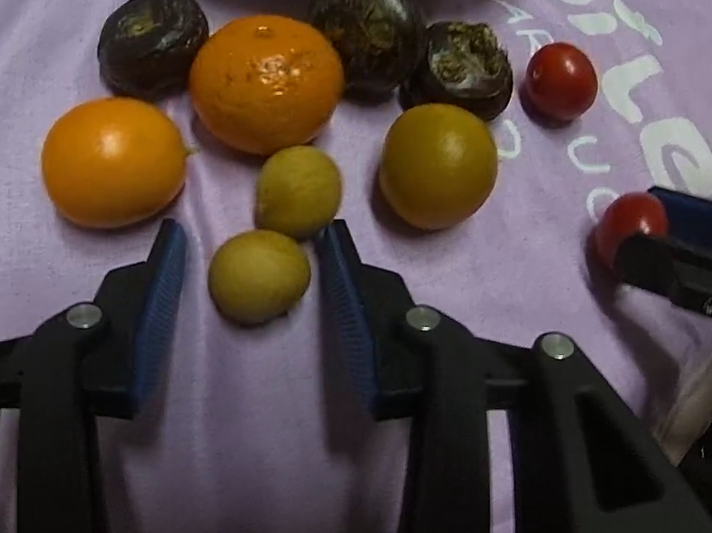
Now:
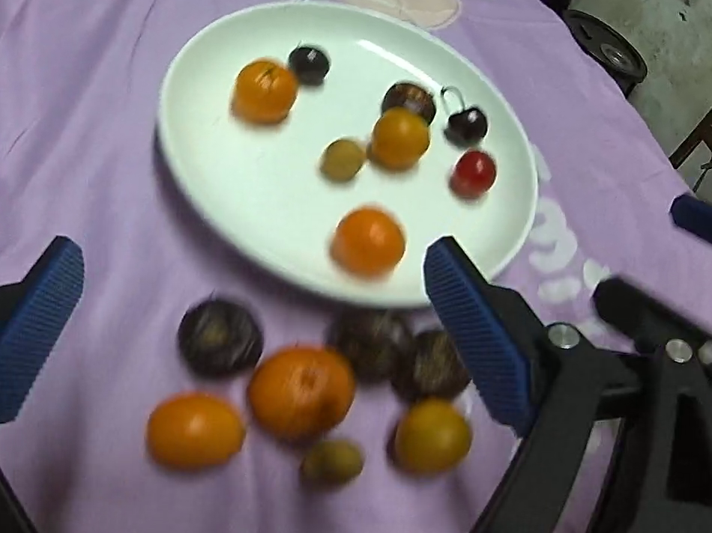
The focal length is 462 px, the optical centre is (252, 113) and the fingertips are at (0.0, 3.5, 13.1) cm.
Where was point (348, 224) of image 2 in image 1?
out of view
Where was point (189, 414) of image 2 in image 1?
[100, 127]
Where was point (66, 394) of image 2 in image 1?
out of view
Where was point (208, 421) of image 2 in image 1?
[127, 136]
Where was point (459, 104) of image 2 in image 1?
out of view
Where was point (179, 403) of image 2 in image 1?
[86, 111]
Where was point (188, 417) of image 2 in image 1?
[99, 132]
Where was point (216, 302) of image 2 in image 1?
out of view
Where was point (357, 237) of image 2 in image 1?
out of view
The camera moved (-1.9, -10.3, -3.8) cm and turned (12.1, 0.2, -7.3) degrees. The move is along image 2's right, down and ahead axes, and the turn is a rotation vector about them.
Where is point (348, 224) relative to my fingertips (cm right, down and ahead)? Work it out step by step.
In image 1: out of view, so can't triangulate
Depth: about 22.8 cm
Right of the camera: about 4.9 cm
Down from the camera: about 5.7 cm
Offset = (right, down, depth) - fingertips = (4.9, 5.7, 22.8) - (0.0, 3.5, 13.1) = (4.9, 2.2, 9.7) cm
Between the fingers? no
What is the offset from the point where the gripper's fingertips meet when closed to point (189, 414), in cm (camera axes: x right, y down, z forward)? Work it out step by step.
In image 1: (100, 127)
Lens distortion: too large to triangulate
Depth: about 15.4 cm
Right of the camera: about -2.5 cm
Down from the camera: about 12.0 cm
Offset = (right, down, depth) - fingertips = (-2.5, 12.0, 15.4) - (0.0, 3.5, 13.1) = (-2.5, 8.5, 2.3) cm
Between the fingers? no
